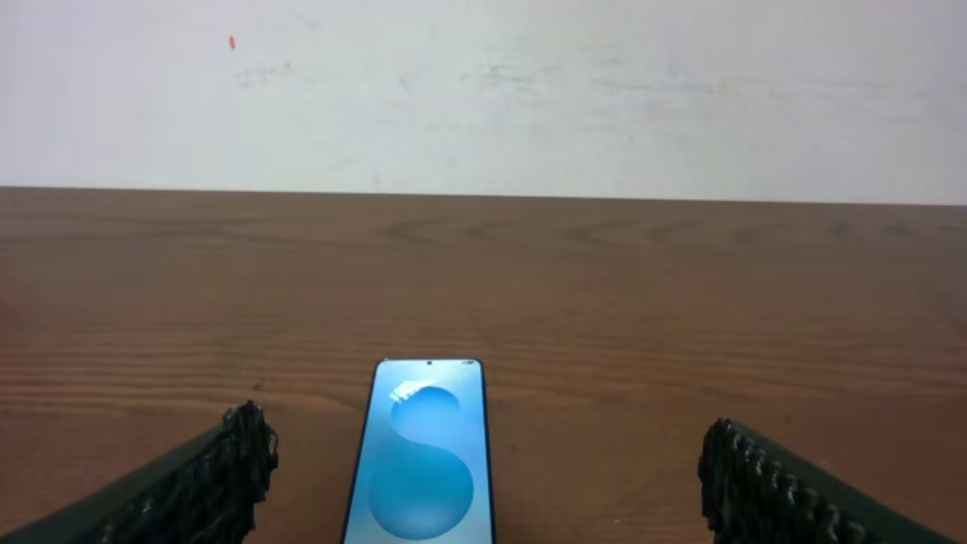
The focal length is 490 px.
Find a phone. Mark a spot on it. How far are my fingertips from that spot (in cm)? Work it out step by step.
Where the fingertips would meet: pixel (482, 446), depth ≈ 9.5 cm
Phone: pixel (420, 499), depth ≈ 25.5 cm
Ahead = object depth − fingertip depth = 25.5 − 9.5 = 16.0 cm
Right of the fingertips ≈ -3.4 cm
Down from the fingertips ≈ 8.5 cm
Distance = √(ahead² + right² + down²) = √(16.0² + (-3.4)² + 8.5²) = 18.4 cm
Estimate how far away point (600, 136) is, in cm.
59.7
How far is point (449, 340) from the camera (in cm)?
37.9
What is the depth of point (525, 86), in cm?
55.9
